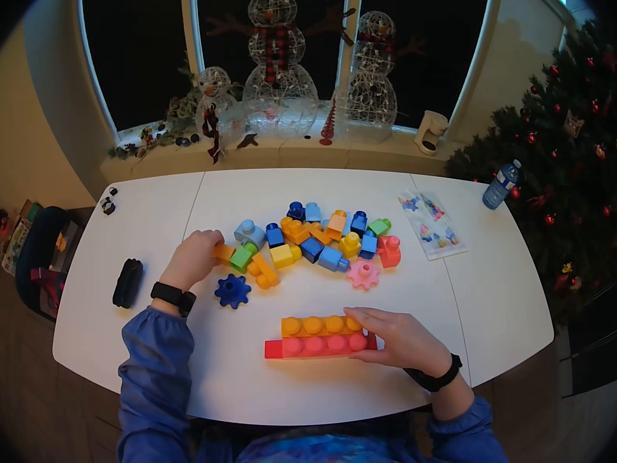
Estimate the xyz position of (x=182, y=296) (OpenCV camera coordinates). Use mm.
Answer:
(-185, 95, 304)

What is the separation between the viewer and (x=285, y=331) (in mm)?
329

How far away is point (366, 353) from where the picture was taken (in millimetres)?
303

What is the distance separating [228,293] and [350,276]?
23.2cm

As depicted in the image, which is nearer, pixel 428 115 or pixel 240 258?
pixel 240 258

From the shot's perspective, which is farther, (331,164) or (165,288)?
(331,164)

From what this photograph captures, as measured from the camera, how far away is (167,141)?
124.2 cm

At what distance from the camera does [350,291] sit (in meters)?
0.432

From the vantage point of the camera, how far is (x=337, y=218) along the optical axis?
0.455 metres

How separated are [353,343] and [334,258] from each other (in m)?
0.171

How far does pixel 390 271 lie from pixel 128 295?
55.0 centimetres

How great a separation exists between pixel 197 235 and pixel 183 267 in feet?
0.249

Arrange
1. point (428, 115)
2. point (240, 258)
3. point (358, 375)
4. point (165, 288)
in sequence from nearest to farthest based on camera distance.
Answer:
point (165, 288) → point (358, 375) → point (240, 258) → point (428, 115)

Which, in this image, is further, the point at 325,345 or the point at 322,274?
the point at 322,274

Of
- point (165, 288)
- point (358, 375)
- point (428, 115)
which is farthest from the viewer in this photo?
point (428, 115)

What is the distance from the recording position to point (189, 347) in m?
0.290

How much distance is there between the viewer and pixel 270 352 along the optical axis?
34.9 cm

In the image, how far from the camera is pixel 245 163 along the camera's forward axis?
1.277m

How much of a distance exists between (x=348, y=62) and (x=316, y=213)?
1.061 metres

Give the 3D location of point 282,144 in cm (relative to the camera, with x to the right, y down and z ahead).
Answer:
(-15.0, -49.5, 128.5)

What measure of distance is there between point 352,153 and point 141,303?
1247mm

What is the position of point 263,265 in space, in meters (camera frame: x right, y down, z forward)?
(-0.083, 0.063, 0.427)

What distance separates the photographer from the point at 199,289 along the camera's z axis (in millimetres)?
416
